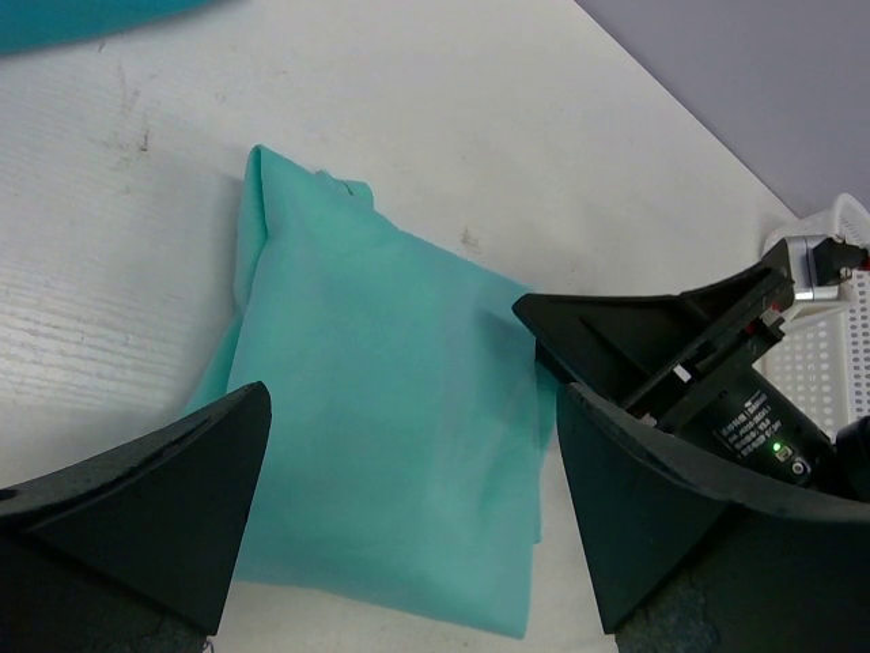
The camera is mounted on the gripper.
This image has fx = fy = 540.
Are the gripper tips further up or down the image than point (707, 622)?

up

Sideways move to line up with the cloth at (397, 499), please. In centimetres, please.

1.1 centimetres left

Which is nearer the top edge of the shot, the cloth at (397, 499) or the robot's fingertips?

the robot's fingertips

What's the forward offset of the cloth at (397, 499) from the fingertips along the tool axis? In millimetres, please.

13 millimetres

